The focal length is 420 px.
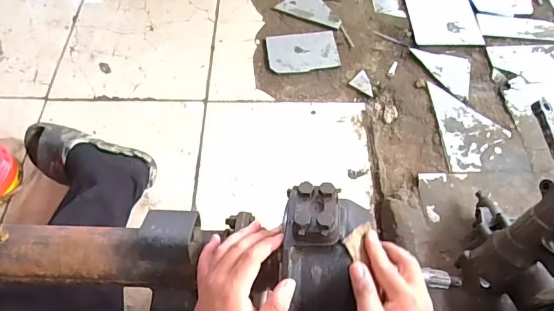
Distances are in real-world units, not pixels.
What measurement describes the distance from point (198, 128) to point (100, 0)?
1.807ft

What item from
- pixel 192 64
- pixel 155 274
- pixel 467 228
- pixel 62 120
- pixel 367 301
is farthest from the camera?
pixel 192 64

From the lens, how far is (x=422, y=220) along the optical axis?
86.7 cm

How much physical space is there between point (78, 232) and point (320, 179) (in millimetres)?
525

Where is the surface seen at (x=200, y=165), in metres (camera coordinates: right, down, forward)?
(-0.175, 0.023, 0.965)

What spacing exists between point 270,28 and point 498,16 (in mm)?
636

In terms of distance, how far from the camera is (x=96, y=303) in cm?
65.2

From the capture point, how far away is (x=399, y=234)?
0.85 m

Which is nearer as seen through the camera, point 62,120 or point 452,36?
point 62,120

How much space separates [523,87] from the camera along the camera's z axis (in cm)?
104.4

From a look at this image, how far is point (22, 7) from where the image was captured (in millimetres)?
1205

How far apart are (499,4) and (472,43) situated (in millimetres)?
174

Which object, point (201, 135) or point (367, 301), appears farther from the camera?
point (201, 135)

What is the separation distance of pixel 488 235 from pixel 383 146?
0.32 m

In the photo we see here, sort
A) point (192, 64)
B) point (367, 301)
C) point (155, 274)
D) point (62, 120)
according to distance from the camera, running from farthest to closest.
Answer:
point (192, 64)
point (62, 120)
point (155, 274)
point (367, 301)

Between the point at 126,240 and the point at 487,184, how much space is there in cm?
75.4

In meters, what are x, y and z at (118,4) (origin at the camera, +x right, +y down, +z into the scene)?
(-0.455, -0.433, 1.219)

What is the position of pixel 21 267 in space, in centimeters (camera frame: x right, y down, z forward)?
(-31.5, 13.9, 52.6)

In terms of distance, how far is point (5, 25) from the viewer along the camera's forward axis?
1170 millimetres

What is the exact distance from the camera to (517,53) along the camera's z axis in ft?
3.60

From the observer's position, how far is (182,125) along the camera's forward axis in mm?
1018

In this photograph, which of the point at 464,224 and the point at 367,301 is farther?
the point at 464,224

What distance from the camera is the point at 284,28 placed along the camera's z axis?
1172mm
